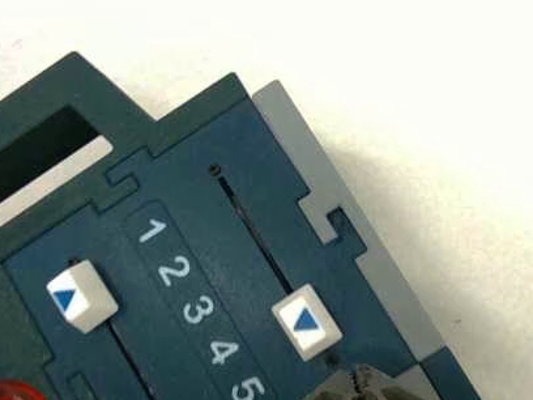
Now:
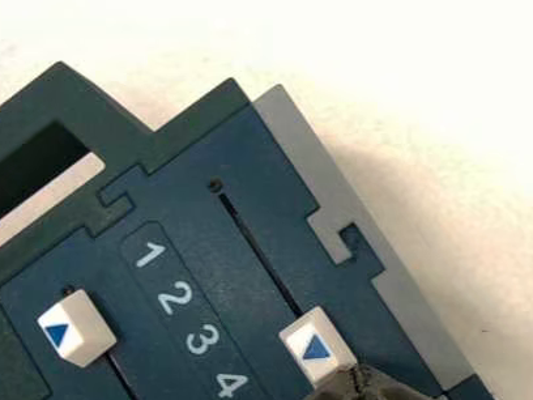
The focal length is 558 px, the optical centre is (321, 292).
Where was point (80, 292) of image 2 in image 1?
[86, 262]
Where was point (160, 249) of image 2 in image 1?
[161, 225]
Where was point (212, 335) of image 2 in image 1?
[207, 306]
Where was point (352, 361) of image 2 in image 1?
[337, 334]
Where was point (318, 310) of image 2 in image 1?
[308, 287]
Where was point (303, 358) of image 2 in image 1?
[293, 329]
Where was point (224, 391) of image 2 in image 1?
[216, 358]
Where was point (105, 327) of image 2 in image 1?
[108, 295]
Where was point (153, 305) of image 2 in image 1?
[153, 277]
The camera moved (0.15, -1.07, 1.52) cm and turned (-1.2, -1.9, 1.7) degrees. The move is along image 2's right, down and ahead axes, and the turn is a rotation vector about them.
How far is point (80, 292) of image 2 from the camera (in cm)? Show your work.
In image 1: (86, 262)
Lens distortion: small
Corrected for the turn = (86, 262) rotated by (1.2, 1.9, -1.7) degrees = (106, 257)
Parallax in y = 257 - 292 = -35 px
Pixels from centre = 257 - 292 = -35 px
Depth = (focal length * move down - pixels from centre * move ahead) / parallax = (558 * (-1.07) - (-35) * 1.52) / (-35) = (-597.06 - (-53.2)) / (-35) = -543.86 / (-35) = 15.5 cm
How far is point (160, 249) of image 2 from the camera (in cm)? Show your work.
In image 1: (161, 225)
Lens distortion: small
Corrected for the turn = (161, 225) rotated by (1.2, 1.9, -1.7) degrees = (178, 218)
Parallax in y = 218 - 249 = -31 px
Pixels from centre = 218 - 292 = -74 px
Depth = (focal length * move down - pixels from centre * move ahead) / parallax = (558 * (-1.07) - (-74) * 1.52) / (-31) = (-597.06 - (-112.48)) / (-31) = -484.58 / (-31) = 15.6 cm
